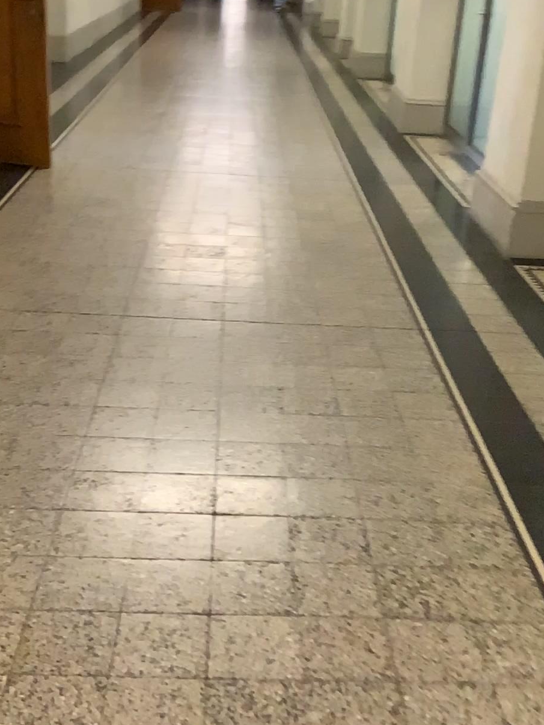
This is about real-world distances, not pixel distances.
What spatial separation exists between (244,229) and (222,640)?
310 cm

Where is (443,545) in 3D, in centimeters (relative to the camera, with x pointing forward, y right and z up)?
(251, 45, -47)

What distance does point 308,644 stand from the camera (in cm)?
213

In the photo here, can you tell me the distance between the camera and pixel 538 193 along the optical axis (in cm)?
481

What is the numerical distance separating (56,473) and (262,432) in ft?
2.15

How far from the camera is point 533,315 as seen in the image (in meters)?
4.11

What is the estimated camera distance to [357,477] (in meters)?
2.79

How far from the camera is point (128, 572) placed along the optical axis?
233 cm

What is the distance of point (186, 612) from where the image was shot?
7.24 ft

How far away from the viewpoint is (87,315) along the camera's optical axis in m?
3.79

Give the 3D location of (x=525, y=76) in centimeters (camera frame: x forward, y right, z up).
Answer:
(470, 126, 142)

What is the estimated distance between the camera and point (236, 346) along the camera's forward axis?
3.59 metres

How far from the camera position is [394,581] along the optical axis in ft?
7.73

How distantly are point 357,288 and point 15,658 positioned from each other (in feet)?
8.50

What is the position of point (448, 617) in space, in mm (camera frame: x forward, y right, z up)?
(2241, 409, -591)

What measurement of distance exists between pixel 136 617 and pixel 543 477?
1.31 meters
